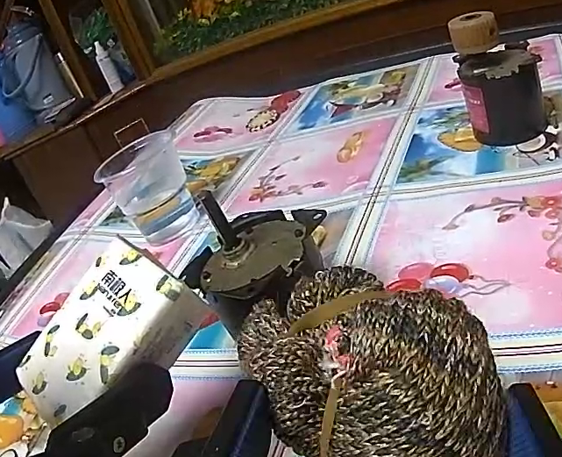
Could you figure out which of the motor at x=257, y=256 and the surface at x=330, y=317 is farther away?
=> The motor at x=257, y=256
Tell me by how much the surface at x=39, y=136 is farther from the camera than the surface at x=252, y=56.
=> 8.9 inches
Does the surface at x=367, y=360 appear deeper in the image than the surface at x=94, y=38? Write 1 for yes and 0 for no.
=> 0
